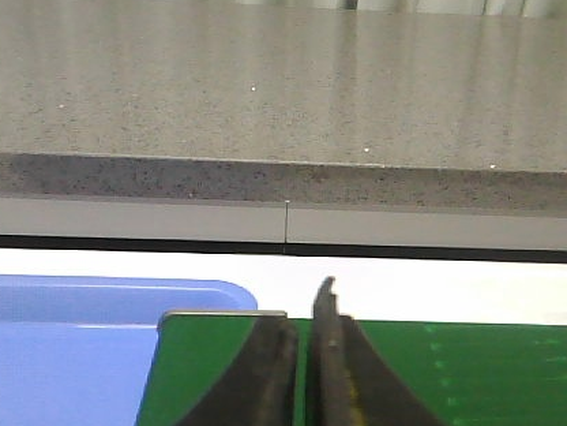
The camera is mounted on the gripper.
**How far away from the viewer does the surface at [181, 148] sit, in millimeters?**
around 592 mm

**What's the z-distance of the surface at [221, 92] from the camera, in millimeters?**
around 732 mm

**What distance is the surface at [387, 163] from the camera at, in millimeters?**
around 574 mm

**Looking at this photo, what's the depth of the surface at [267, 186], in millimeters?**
around 585 mm

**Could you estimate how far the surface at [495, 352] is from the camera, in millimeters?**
around 401 mm

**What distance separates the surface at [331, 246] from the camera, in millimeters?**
around 619 mm

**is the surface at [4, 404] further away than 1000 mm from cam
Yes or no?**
no

